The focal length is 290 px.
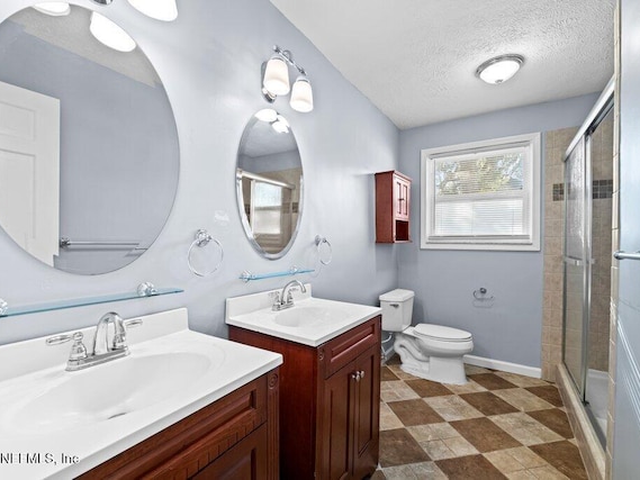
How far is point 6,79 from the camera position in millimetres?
784

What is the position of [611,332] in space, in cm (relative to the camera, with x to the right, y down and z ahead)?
(117, 37, 121)

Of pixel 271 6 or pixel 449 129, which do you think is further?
pixel 449 129

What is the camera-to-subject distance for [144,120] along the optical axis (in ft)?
3.56

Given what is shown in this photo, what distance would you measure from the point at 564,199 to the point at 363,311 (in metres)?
2.28

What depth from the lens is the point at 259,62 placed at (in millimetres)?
1559

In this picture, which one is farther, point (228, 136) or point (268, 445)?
point (228, 136)

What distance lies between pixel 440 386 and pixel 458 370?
0.71 ft

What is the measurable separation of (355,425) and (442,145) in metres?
2.78

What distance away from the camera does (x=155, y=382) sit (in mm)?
936

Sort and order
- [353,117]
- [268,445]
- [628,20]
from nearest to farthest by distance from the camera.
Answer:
1. [268,445]
2. [628,20]
3. [353,117]

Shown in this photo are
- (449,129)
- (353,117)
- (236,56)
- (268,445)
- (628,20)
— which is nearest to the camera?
(268,445)

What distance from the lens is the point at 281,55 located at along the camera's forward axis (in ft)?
5.37

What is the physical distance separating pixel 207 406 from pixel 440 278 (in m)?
2.85

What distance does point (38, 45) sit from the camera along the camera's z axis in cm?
85

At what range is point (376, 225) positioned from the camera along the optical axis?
279cm

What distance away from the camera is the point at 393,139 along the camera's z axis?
3.22 meters

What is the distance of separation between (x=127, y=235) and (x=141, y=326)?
1.08ft

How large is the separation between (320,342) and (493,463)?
1378 mm

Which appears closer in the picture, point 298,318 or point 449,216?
point 298,318

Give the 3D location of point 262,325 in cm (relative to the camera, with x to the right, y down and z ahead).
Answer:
(-25, 37, 125)

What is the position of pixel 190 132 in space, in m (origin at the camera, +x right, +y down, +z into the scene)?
(-0.55, -0.46, 1.23)

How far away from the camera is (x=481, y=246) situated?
2.91m
